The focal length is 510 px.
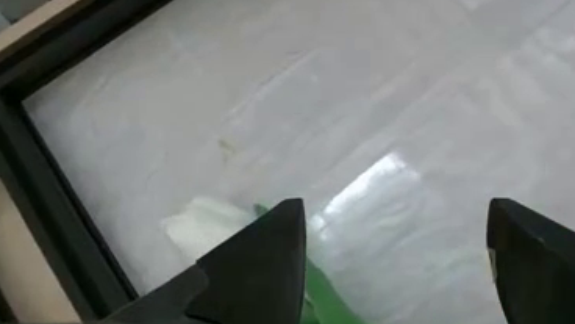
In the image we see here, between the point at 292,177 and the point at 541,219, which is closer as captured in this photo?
the point at 541,219

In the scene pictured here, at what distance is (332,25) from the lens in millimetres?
301

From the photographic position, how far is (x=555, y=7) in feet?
0.919

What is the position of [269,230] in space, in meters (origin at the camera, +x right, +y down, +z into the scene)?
(-0.003, 0.012, 0.090)

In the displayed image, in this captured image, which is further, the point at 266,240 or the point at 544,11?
the point at 544,11

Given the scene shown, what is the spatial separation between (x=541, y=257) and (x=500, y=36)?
0.781 feet

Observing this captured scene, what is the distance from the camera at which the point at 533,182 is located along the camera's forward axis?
25.7 centimetres

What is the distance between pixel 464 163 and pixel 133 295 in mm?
185

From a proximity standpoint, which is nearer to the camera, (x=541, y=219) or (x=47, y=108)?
(x=541, y=219)

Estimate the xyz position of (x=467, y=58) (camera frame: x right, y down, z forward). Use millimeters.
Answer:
(105, -60, 282)

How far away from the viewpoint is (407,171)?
0.889ft

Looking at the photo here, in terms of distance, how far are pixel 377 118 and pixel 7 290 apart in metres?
0.211

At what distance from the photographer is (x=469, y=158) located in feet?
0.874

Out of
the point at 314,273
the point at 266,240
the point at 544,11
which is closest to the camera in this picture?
the point at 266,240

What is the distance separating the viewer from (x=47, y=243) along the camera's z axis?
0.257m

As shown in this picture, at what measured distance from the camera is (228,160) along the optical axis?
0.951 ft

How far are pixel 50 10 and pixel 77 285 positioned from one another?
6.23 inches

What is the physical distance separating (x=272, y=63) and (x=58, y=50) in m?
0.122

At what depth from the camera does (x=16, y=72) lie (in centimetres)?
29.3

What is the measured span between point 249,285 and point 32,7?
318 millimetres

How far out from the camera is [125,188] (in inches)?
11.61

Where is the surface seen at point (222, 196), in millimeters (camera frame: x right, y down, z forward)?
(-34, 19, 285)

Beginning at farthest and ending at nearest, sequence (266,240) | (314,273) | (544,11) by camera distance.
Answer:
(544,11) → (314,273) → (266,240)
